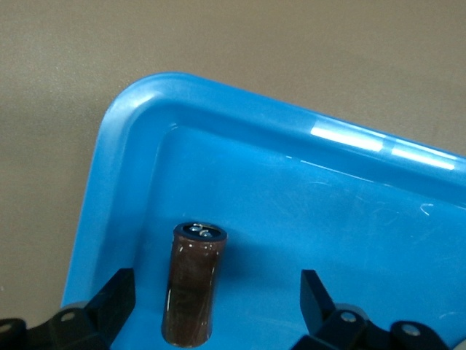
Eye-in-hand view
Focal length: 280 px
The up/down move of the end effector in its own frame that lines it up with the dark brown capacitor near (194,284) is 9 millimeters up.
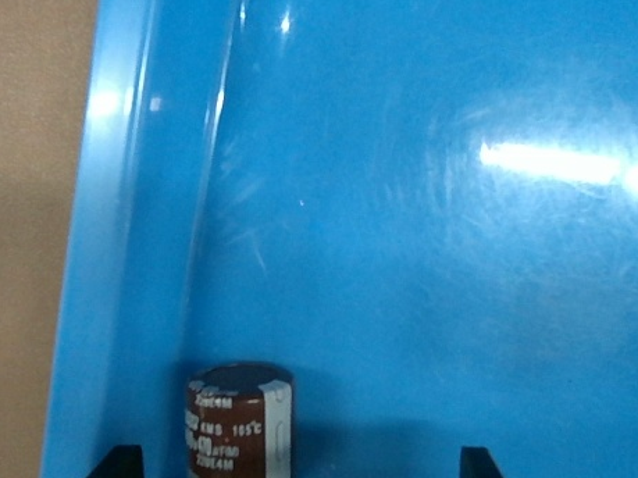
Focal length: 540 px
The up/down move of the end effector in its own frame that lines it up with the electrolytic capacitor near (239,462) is 18 millimeters up.
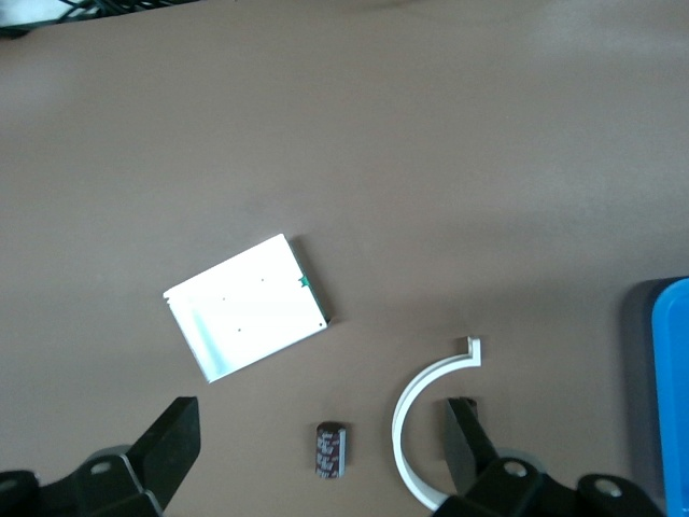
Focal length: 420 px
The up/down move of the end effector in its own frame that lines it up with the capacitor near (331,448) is 141 millimeters down.
